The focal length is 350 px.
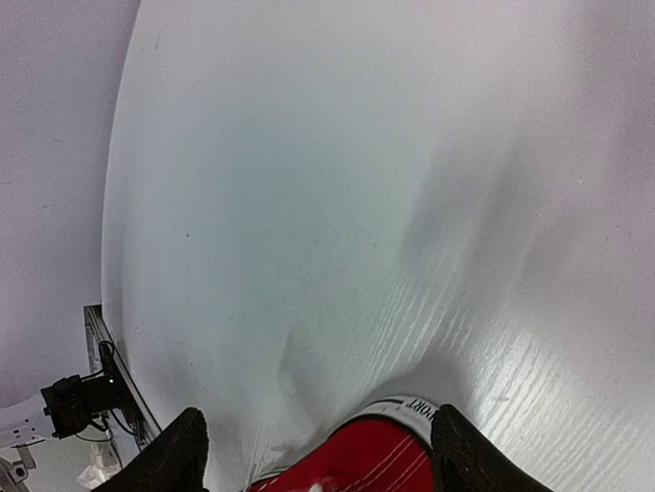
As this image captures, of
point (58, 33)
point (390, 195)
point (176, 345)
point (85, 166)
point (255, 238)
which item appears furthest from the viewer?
point (85, 166)

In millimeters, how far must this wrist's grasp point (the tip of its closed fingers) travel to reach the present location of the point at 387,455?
57

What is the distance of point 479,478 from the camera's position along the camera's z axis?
0.061 m

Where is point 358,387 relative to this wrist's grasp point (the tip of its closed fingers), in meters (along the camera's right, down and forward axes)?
(0.019, 0.027, 0.090)

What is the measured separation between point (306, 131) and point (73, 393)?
1.809 ft

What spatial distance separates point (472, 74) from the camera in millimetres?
129

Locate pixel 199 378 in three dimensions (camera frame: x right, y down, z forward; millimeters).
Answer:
(-121, 131, 321)

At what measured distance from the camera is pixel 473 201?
0.136 metres

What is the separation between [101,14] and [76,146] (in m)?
0.223

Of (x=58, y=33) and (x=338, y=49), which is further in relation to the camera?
(x=58, y=33)

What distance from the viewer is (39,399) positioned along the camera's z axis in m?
0.393

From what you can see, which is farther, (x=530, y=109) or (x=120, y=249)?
(x=120, y=249)

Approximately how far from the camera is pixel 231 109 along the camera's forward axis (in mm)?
247

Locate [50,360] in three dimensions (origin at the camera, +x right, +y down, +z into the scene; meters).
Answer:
(-0.590, 0.249, 0.589)

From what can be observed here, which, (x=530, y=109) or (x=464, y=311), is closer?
(x=530, y=109)

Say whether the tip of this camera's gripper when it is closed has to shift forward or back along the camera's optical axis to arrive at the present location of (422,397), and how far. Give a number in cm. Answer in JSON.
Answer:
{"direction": "forward", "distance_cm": 6.4}

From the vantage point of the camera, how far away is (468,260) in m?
0.140

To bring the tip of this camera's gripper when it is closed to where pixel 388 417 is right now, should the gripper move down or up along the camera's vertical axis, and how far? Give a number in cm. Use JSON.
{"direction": "down", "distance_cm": 2.5}

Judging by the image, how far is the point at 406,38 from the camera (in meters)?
0.148

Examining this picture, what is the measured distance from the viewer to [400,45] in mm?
150

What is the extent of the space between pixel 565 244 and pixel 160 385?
46.7cm

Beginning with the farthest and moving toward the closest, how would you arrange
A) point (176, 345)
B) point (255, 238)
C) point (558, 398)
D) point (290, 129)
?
1. point (176, 345)
2. point (255, 238)
3. point (290, 129)
4. point (558, 398)

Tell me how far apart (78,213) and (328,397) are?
1.837ft

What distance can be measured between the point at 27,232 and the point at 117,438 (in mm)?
546

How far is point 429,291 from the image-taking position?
6.03 inches

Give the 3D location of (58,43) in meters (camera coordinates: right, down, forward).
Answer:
(-0.409, -0.317, 0.382)

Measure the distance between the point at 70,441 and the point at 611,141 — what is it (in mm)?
1153
